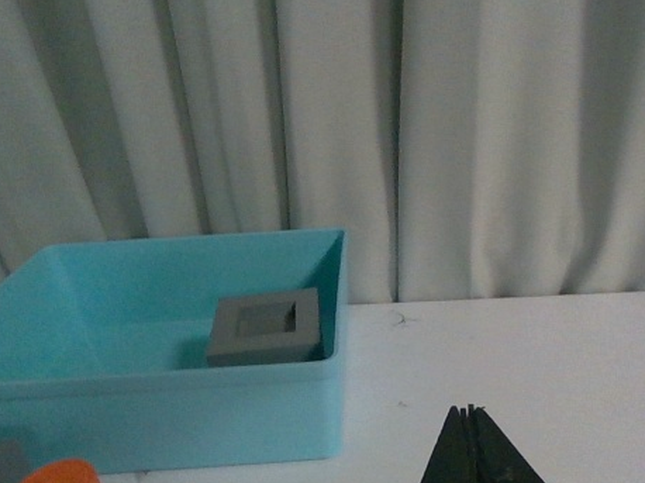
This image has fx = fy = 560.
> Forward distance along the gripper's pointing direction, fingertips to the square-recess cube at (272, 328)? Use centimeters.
32.3 cm.
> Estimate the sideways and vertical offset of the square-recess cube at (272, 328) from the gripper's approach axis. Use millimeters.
117 mm to the left, then 196 mm down.
